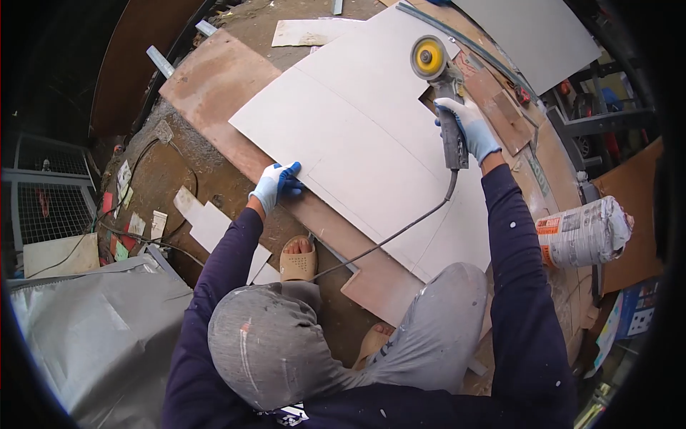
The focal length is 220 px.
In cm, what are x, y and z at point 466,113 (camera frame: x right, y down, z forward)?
(24.0, -17.5, 32.2)

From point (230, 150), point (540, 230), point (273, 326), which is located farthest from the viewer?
point (540, 230)

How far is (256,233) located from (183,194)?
46.3 centimetres

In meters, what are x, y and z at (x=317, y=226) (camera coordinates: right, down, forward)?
(-0.045, 0.047, 0.579)

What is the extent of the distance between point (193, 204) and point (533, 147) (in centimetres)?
148.2

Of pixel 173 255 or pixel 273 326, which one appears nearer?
pixel 273 326

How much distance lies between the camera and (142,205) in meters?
0.66

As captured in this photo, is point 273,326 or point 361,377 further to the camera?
point 361,377

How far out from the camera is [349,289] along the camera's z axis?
23.33 inches

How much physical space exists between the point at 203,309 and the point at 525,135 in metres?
1.21

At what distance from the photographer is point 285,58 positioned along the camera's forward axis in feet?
2.26

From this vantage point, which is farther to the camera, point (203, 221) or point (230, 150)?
point (203, 221)

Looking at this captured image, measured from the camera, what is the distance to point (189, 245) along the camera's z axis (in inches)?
26.23

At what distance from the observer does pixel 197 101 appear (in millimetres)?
575

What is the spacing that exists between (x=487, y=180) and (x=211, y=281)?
49.8 centimetres

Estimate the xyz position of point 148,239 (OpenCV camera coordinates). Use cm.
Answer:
(-76.6, 12.6, 65.3)

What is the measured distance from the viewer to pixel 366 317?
2.298ft

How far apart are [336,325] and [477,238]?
22.41 inches

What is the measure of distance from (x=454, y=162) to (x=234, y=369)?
1.560ft

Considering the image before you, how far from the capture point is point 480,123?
1.024 ft

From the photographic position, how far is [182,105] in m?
0.57

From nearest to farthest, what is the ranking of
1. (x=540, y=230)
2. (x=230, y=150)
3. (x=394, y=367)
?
1. (x=394, y=367)
2. (x=230, y=150)
3. (x=540, y=230)

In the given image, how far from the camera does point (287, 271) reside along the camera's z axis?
633mm
